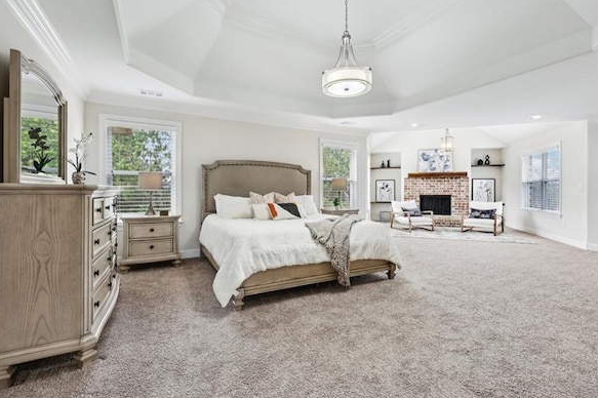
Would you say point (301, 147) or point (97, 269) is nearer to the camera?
point (97, 269)

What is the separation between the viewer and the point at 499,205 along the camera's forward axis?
764 centimetres

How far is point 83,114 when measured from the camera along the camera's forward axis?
3958mm

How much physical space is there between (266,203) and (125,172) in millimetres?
2056

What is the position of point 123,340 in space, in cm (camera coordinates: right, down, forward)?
(-126, 101, 215)

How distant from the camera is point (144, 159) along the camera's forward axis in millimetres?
4377

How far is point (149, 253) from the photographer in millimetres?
3997

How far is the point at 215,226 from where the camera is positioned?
3.68 m

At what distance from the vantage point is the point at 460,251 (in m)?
5.30

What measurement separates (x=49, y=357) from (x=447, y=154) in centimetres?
1002

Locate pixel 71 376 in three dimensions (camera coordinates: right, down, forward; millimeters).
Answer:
(-1315, 1026, 1738)

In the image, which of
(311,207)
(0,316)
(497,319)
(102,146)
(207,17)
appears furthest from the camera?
(311,207)

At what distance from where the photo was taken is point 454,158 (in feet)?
30.6

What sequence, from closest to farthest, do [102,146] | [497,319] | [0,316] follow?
1. [0,316]
2. [497,319]
3. [102,146]

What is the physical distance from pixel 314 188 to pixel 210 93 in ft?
8.60

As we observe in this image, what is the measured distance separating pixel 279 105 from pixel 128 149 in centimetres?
240

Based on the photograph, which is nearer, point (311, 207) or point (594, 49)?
point (594, 49)

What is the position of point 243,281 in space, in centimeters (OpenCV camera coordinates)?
(-50, 75, 270)

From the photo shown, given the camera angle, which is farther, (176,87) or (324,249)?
(176,87)

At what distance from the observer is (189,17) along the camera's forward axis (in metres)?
3.18

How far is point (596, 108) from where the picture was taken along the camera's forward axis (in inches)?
185

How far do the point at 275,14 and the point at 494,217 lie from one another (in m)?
6.84

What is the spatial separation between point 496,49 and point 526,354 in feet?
10.6
